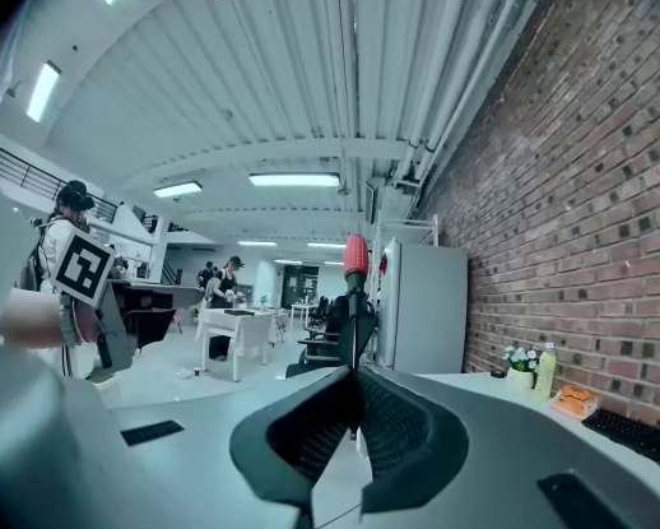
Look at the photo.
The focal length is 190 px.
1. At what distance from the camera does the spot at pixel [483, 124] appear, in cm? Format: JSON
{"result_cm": 94}
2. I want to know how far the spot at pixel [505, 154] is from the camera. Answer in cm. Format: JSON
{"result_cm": 77}
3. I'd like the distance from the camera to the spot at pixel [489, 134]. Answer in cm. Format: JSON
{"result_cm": 89}
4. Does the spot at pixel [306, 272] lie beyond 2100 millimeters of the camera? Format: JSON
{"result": true}
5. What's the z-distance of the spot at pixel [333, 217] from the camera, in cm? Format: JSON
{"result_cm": 389}
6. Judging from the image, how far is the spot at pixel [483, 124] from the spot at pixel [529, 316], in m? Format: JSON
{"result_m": 1.31}
